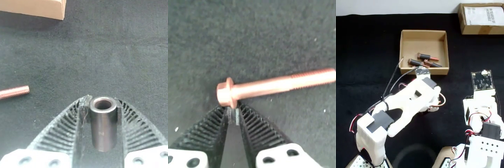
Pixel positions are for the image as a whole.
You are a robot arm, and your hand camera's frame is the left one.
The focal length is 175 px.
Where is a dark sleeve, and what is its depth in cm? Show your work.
Pixel: (102, 127)
Edge pixels: (103, 96), (103, 151)
Size in the image = 151 − 96 = 55 px
Real size ≈ 4.0 cm
Depth = focal length × real size / size in the image = 175 × 4.0 / 55 = 12.7 cm
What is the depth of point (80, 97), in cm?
22.4
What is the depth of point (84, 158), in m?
0.21
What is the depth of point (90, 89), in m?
0.23
